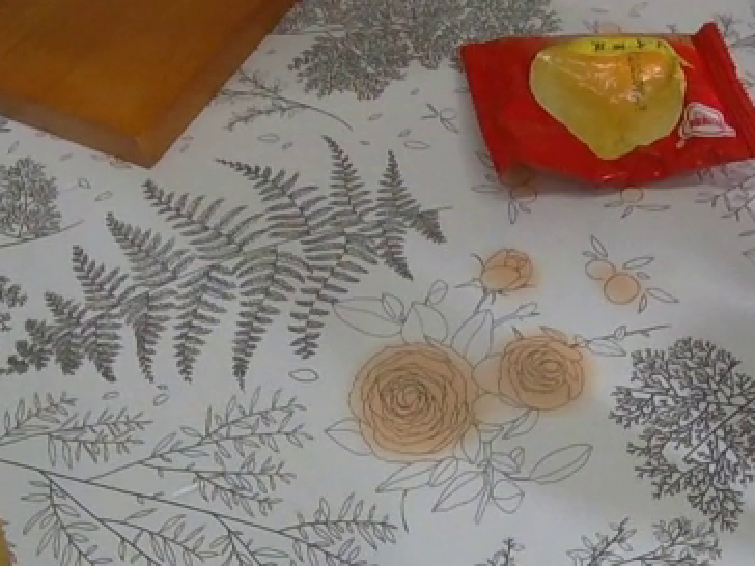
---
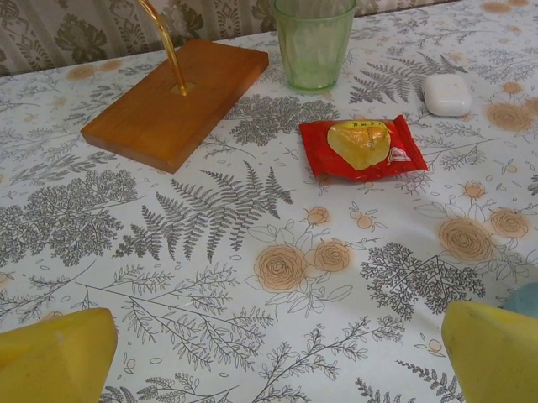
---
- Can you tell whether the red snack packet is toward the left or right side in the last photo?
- Right
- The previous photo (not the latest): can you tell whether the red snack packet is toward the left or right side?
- Right
